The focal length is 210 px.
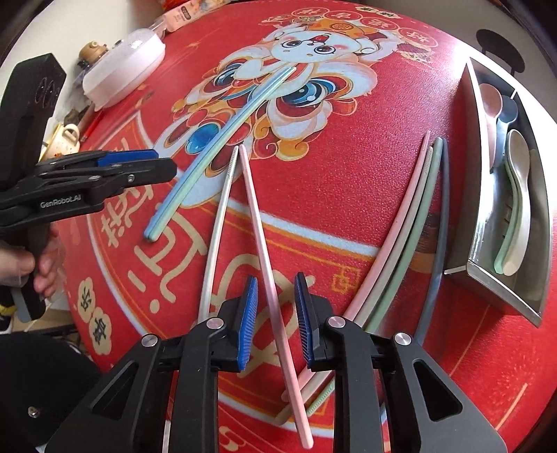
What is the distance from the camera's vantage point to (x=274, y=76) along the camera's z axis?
19.2cm

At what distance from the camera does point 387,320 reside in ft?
0.358

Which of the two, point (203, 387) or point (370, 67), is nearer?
point (203, 387)

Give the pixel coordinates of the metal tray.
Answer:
[477, 195]

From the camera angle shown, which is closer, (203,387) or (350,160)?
(203,387)

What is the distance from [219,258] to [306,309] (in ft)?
0.262

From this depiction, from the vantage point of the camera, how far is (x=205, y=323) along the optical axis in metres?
0.074

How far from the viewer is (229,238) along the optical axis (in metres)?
0.148

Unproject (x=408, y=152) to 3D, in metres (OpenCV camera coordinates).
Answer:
(0.104, -0.061, 0.135)

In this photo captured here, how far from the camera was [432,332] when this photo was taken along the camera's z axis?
0.322 feet

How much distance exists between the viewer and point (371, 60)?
173 mm

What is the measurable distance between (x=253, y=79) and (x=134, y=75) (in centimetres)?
27.7

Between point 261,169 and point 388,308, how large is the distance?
5.13 inches

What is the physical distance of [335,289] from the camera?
12.3 cm

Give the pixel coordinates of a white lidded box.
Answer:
(125,66)

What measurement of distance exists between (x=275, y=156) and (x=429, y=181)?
117mm

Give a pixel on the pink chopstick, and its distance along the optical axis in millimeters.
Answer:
[261,244], 138 millimeters

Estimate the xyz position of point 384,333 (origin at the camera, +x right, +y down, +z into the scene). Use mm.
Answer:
(66, 62, 107)

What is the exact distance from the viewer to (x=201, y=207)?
16.2 cm

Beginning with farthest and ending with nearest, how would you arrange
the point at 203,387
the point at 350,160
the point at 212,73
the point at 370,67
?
1. the point at 212,73
2. the point at 370,67
3. the point at 350,160
4. the point at 203,387

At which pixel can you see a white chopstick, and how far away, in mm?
[218, 230], 147 mm
